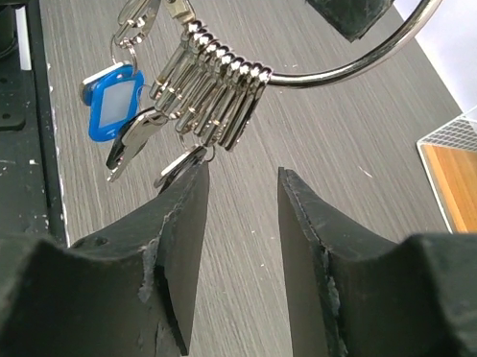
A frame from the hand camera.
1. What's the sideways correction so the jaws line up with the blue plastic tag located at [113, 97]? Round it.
Left 2in.
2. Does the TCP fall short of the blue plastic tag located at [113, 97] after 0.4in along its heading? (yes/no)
Yes.
